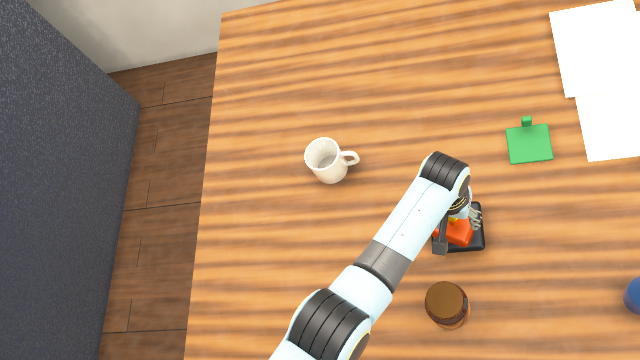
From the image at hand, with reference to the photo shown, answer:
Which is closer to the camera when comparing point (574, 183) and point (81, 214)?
point (574, 183)

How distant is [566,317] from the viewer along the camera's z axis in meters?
1.082

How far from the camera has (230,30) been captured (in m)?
1.668

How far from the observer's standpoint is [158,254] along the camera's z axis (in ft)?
7.604

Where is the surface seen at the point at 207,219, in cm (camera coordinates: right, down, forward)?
(-28.2, 9.9, 142.3)

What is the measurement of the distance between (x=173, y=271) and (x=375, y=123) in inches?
48.83

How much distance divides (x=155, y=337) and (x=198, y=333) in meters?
0.964

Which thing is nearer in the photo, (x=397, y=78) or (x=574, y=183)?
(x=574, y=183)

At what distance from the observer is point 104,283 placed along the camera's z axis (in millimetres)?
2295

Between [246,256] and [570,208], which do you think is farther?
[246,256]

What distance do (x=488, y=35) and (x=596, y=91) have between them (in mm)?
292

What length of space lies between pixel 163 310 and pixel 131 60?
1.257m

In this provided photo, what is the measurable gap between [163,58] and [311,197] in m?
1.684

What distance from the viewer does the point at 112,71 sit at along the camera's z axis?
284.0 cm

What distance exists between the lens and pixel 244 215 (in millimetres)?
1395

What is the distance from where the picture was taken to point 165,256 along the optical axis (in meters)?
2.303

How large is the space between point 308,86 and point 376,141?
0.261 metres

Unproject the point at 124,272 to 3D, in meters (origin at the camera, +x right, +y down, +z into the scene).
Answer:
(-0.804, 0.380, 2.333)

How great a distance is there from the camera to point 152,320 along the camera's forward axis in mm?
2202

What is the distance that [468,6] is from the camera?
4.736 ft

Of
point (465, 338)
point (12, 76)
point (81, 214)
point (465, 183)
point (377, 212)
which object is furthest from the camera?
point (81, 214)

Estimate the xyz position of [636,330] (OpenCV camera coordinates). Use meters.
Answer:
(0.579, 0.275, 1.038)

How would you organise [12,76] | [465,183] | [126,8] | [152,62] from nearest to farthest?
[465,183] < [12,76] < [126,8] < [152,62]
